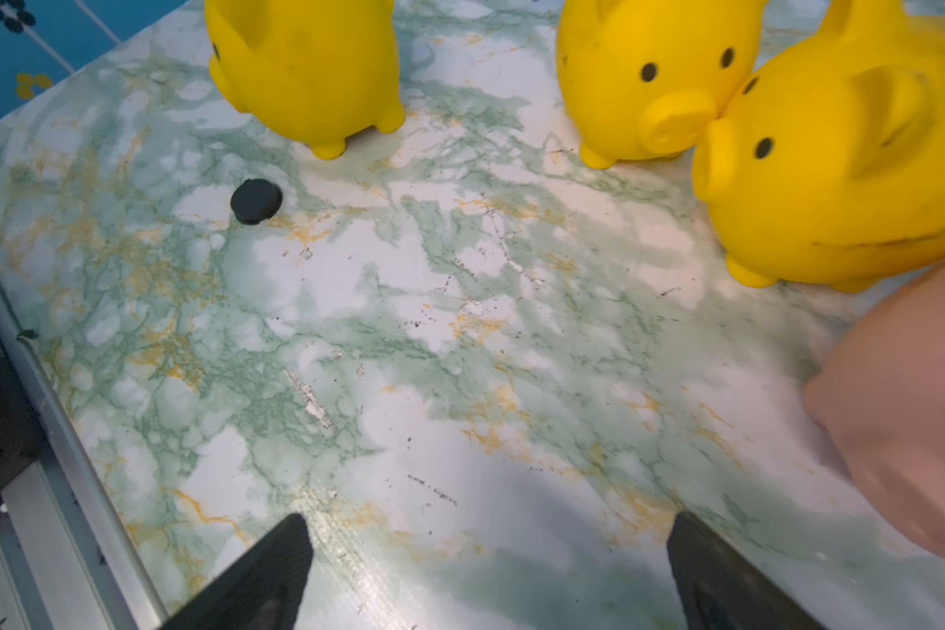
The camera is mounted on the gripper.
- Find the true width of the loose black disc at 254,200. Use millimetres.
- around 35 mm
- The lone yellow bank at 302,64 — depth, in millimetres?
- around 217 mm
- How far from the camera would you say the pink bank at 916,412 is, in millimetres?
- around 117 mm
- How far does the loose black disc at 254,200 lie from the point of view of this shot, in millimetres?
- around 262 mm
